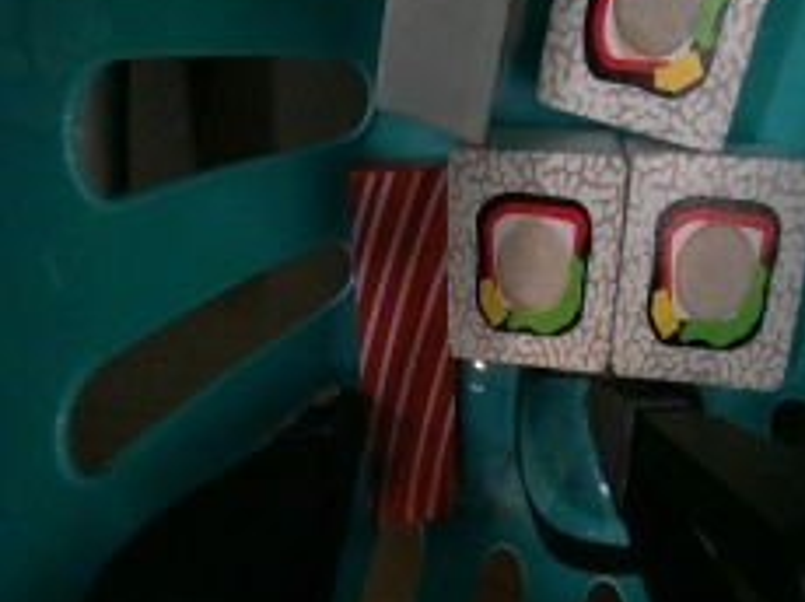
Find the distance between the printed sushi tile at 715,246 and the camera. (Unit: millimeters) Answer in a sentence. The image puts the printed sushi tile at 715,246 at a depth of 117 millimetres.
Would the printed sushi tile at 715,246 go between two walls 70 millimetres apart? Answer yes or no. yes
